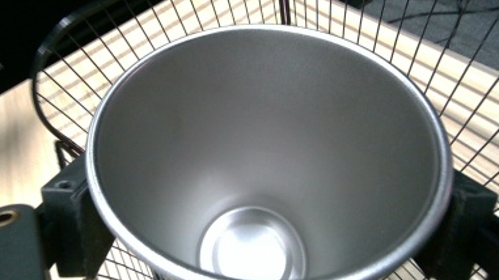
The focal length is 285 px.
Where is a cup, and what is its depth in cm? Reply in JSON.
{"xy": [252, 163], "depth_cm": 12.3}
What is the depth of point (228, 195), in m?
0.130
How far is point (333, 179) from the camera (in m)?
0.097
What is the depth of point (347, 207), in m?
0.089
